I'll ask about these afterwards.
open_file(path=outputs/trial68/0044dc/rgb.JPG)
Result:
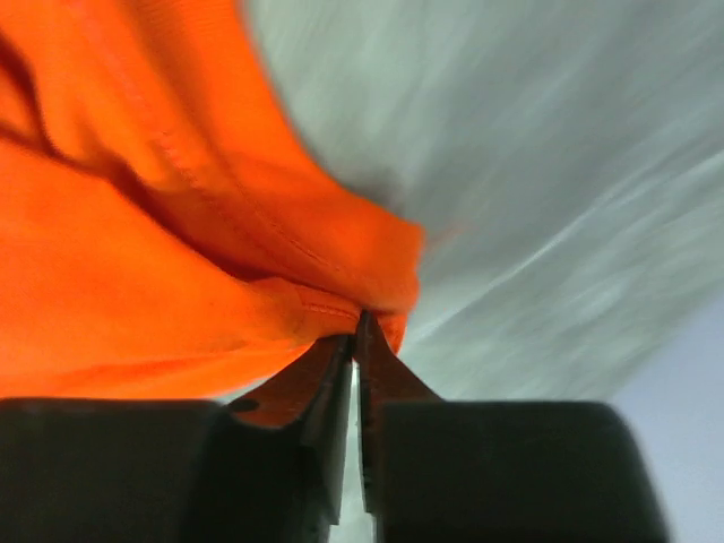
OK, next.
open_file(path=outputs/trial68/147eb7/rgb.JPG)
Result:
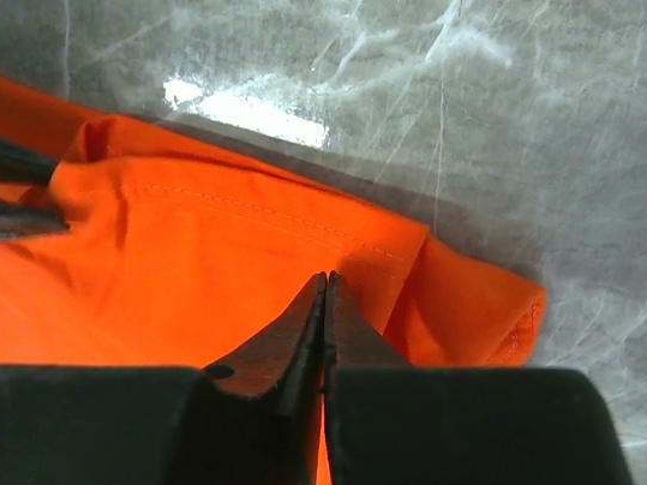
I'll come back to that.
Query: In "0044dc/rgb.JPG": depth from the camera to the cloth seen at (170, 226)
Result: 11.8 cm
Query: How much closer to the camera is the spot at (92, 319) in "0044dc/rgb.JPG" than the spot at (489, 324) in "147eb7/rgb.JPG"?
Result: 2.3 cm
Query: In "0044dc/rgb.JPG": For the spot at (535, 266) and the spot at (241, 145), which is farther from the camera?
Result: The spot at (535, 266)
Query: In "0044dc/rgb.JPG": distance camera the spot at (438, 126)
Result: 11.5 cm
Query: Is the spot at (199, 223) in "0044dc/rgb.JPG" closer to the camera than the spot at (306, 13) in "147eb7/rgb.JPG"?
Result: Yep
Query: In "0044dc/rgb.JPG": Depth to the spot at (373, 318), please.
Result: 13.7 cm
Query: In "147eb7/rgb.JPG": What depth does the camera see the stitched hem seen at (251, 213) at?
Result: 17.0 cm
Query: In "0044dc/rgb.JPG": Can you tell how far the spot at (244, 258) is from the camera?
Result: 12.7 cm
